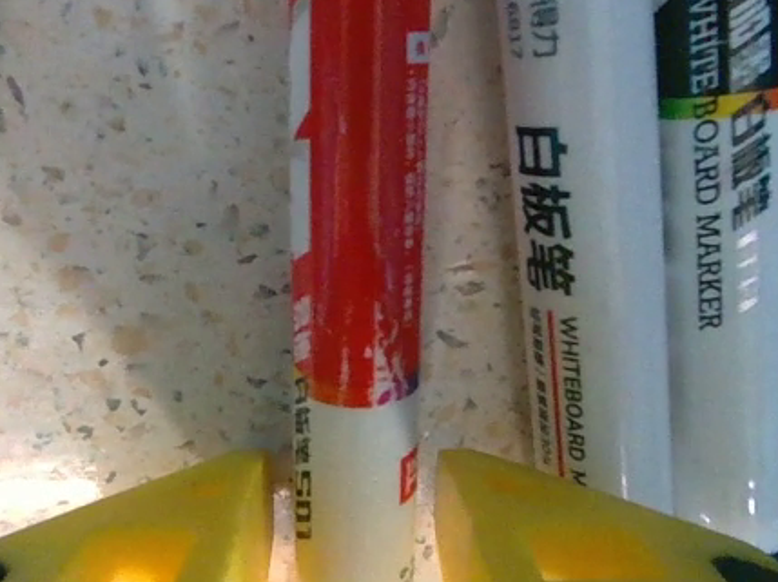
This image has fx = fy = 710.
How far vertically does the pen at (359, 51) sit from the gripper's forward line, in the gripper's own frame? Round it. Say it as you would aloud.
up: six centimetres
